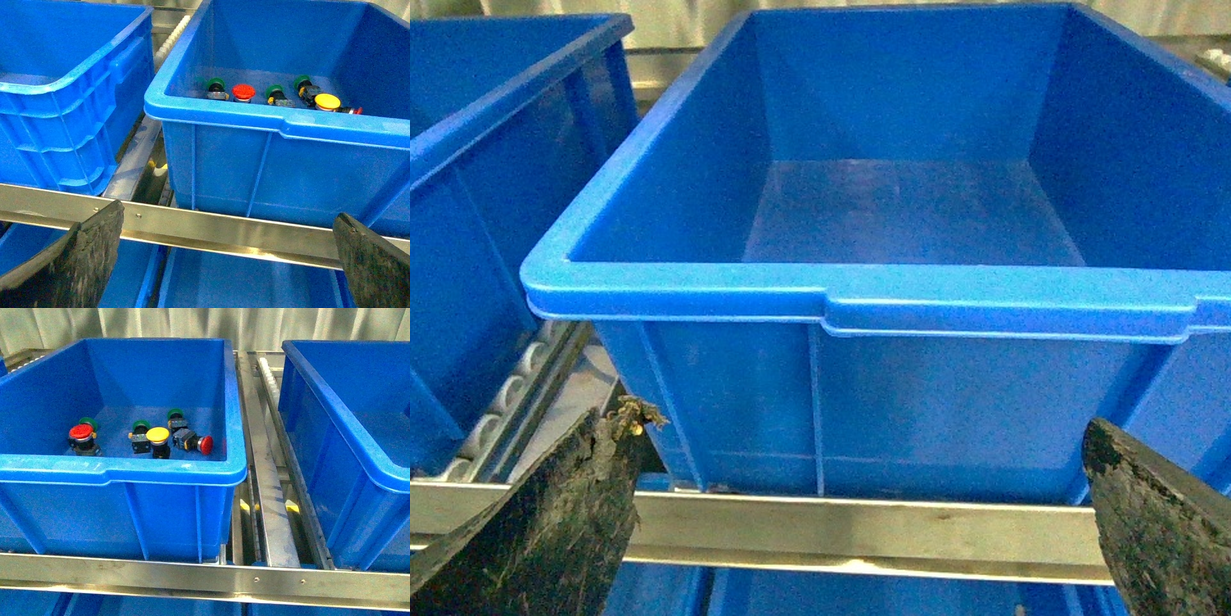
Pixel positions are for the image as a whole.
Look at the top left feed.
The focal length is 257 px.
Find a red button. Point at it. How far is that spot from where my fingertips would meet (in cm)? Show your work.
Where the fingertips would meet: at (226, 210), depth ≈ 10.2 cm
Red button: at (243, 91), depth ≈ 44.9 cm
Ahead = object depth - fingertip depth = 44.9 - 10.2 = 34.7 cm
Right of the fingertips ≈ 6.0 cm
Down from the fingertips ≈ -13.6 cm
Distance = √(ahead² + right² + down²) = √(34.7² + 6.0² + (-13.6)²) = 37.7 cm
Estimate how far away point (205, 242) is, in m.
0.308
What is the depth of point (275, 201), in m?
0.281
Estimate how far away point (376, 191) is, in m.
0.244
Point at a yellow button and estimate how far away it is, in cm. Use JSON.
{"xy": [327, 101], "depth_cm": 44.9}
